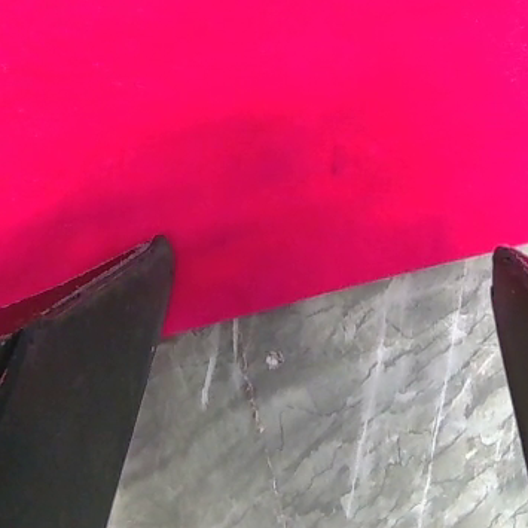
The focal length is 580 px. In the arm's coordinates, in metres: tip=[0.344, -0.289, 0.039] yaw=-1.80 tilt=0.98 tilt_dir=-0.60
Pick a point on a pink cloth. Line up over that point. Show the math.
Pink cloth: pixel (521, 36)
Where the gripper would land: (292, 248)
Error right in the picture ~ 0.085 m
Error up in the picture ~ 0.072 m
Picture right, in the arm's axes = (cos(yaw), sin(yaw)) = (cos(-1.80), sin(-1.80)) = (-0.227, -0.974)
Picture up, in the arm's axes = (-sin(yaw), cos(yaw)) = (0.974, -0.227)
Move = error right * picture right + error up * picture up = 0.085 * (-0.227, -0.974) + 0.072 * (0.974, -0.227) = (0.051, -0.099) m
Goal = tip + move = (0.344, -0.289) + (0.051, -0.099) = (0.395, -0.388) m
Distance to move = sqrt(0.051**2 + (-0.099)**2) = 0.111 m
Lined up to begin with (within 0.02 m)? 0.111 >= 0.02, so no
